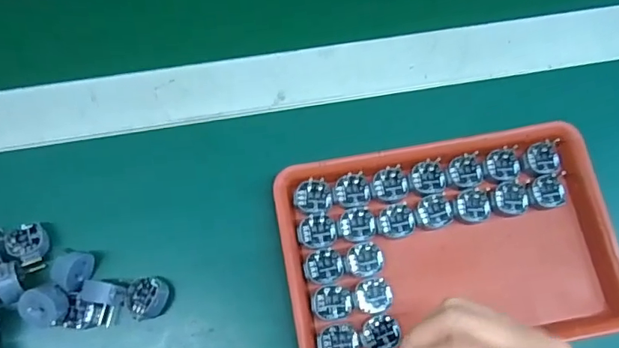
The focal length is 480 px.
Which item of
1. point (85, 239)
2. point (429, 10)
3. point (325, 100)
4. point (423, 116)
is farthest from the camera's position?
point (429, 10)

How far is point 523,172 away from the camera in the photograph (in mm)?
372

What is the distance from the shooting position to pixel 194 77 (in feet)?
1.326

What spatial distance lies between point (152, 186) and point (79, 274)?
15.2cm

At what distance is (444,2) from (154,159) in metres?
0.823

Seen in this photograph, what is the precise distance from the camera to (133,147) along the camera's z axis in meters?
0.472

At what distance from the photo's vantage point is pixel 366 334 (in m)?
0.334

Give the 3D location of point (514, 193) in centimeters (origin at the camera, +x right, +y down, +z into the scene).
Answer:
(15.6, 1.5, 36.7)

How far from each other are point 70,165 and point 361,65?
276mm

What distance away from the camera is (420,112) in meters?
0.520

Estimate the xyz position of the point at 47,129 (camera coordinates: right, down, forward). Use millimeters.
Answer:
(-208, -35, 388)

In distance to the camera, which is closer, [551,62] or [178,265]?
[551,62]

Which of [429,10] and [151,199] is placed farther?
[429,10]

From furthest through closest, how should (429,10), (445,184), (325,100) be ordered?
(429,10) → (325,100) → (445,184)

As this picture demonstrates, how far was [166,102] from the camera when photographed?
39.5cm

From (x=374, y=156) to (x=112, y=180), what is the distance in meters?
0.258

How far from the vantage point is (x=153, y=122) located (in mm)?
386

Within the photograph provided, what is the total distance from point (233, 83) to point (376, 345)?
0.234 m

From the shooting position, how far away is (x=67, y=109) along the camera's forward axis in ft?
1.296

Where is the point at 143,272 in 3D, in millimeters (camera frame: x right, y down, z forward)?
(-159, 95, 461)

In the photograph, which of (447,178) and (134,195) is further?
(134,195)

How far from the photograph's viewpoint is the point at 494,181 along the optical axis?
0.370 metres

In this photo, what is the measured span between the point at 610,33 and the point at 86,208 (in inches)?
19.92
